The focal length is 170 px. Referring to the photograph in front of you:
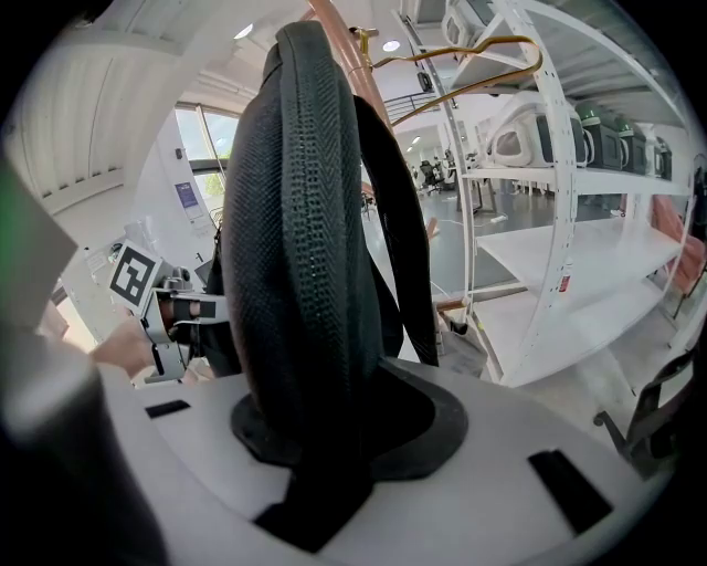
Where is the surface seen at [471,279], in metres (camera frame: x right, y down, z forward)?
(0.727, 0.009, 0.907)

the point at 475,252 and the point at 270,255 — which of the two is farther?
the point at 475,252

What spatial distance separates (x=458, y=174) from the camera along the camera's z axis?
0.65 meters

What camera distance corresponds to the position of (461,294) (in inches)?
40.02

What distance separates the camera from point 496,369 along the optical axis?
653 mm

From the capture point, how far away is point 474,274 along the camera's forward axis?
2.959ft

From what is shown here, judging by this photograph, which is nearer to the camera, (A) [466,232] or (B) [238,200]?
(B) [238,200]

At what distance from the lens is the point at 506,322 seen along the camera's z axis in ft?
2.65

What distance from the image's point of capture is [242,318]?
54 millimetres

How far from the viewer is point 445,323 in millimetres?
312

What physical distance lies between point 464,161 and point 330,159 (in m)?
0.92

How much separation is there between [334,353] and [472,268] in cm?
108.2

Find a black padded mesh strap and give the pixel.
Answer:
[298,221]

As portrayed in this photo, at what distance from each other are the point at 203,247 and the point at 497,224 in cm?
441.7

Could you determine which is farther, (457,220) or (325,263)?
(457,220)

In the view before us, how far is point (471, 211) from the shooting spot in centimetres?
72.1

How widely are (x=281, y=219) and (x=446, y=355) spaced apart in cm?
36.3

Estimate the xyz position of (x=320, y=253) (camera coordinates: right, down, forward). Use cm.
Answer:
(-1.1, -0.8, 5.7)
